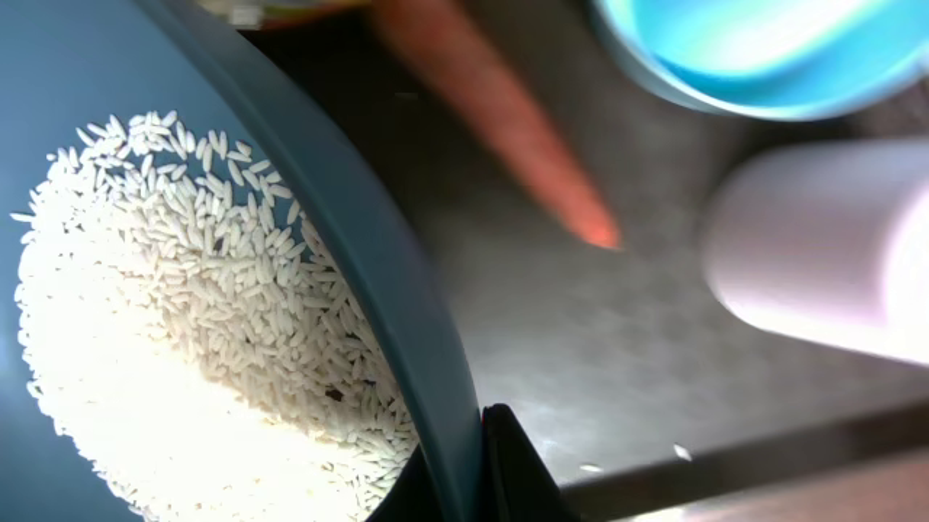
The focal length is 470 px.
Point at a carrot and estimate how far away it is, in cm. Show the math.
Pixel: (430, 34)
Edges: (480, 138), (529, 92)
Span in pixels = sqrt((529 - 480)^2 + (138 - 92)^2) = 67 px
True span ≈ 2.4 cm
Depth = focal length * true span / span in pixels = 470 * 2.4 / 67 = 16.8 cm
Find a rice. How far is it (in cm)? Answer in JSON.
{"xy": [214, 384], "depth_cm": 12.2}
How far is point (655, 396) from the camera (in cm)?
19.8
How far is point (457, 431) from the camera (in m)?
0.070
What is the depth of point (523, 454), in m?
0.072
